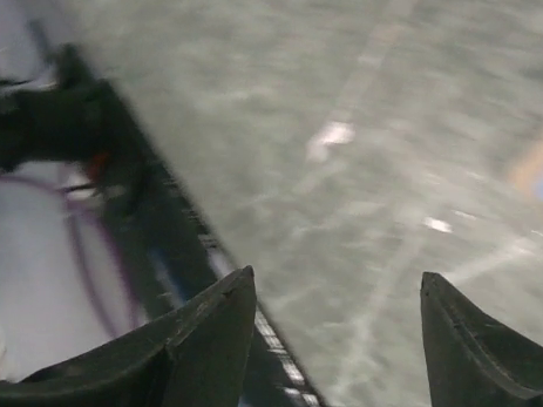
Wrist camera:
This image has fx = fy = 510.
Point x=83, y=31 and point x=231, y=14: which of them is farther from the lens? point x=83, y=31
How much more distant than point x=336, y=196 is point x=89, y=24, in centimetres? 23.5 cm
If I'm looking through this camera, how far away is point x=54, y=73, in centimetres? 57.1 cm
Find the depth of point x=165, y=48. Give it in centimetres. 41.5 cm
